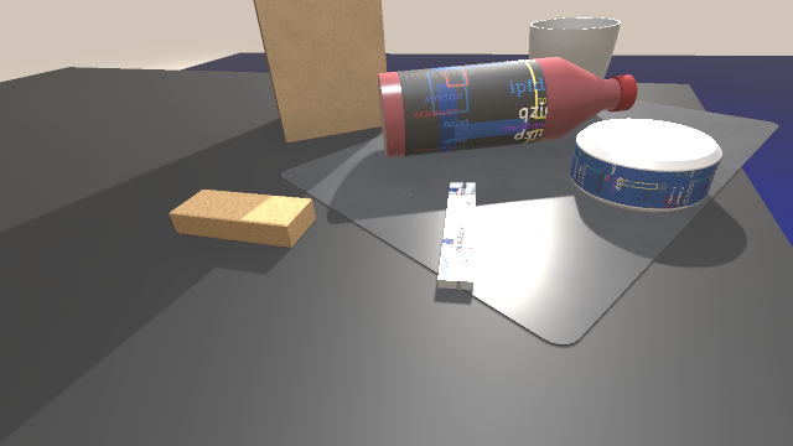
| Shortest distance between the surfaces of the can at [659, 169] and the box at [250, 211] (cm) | 18 centimetres |
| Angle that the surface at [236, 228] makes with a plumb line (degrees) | 0 deg |
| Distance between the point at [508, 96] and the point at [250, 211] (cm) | 21 centimetres |
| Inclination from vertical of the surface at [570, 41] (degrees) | 2 deg |
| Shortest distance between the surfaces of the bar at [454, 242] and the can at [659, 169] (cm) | 7 centimetres |
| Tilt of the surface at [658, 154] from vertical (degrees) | 90 deg |
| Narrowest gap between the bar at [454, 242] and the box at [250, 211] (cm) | 9 centimetres |
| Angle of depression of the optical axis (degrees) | 32 deg |
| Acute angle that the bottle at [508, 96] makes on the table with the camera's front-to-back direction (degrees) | 86 deg |
